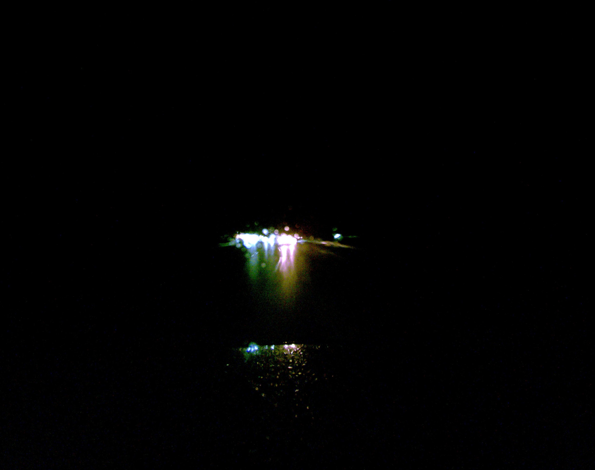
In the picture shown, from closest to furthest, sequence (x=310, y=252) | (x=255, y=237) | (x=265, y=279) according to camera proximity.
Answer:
(x=265, y=279) → (x=310, y=252) → (x=255, y=237)

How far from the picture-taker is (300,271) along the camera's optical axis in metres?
9.55

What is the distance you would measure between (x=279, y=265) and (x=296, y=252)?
756 cm

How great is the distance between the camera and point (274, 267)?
432 inches

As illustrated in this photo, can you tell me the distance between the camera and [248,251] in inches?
907

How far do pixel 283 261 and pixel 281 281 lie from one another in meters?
5.59

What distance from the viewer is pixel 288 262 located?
12552 millimetres

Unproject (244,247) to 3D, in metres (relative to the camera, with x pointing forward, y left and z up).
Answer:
(30.99, 7.98, -1.49)

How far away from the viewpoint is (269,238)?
54638 millimetres

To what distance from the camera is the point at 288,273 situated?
9.08m

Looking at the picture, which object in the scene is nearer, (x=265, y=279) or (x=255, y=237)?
(x=265, y=279)

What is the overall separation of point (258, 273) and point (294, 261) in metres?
4.17

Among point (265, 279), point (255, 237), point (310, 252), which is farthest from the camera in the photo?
point (255, 237)

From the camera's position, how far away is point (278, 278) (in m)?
8.24

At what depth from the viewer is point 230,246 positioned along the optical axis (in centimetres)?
2998

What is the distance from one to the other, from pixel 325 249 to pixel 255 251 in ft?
25.8

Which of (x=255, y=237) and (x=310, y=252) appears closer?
(x=310, y=252)

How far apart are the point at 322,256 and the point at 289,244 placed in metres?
19.8

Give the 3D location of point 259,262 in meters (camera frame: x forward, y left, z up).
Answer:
(13.13, 2.48, -1.61)

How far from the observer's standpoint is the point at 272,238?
181 ft

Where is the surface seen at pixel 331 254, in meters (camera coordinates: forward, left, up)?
(16.19, -2.57, -1.30)

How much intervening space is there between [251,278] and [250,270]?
2.20 metres
